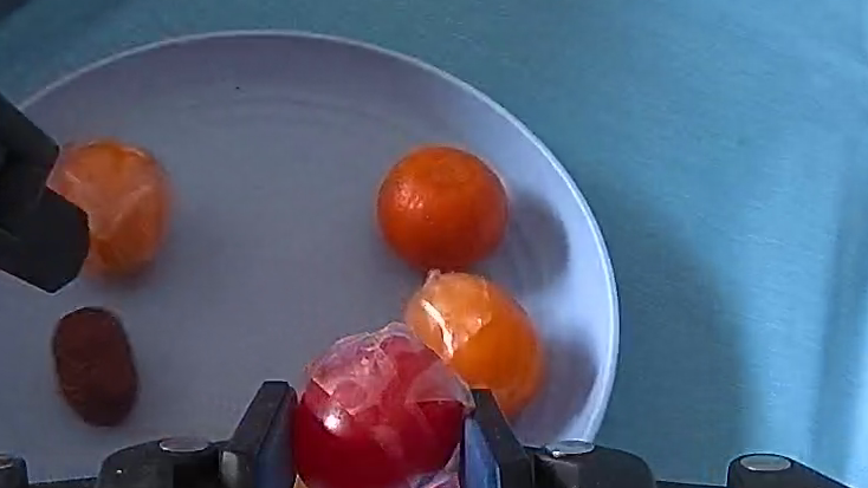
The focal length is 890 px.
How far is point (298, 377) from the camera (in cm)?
23.1
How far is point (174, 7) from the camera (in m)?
0.330
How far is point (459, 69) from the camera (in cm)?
32.6
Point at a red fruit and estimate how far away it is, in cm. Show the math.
Pixel: (376, 412)
Opposite edges: (308, 487), (437, 358)
Span in pixels = √((437 − 308)² + (487 − 358)²) = 182 px
Physical span ≈ 2.7 cm
Distance = focal length × physical span / span in pixels = 890 × 2.7 / 182 = 13.2 cm
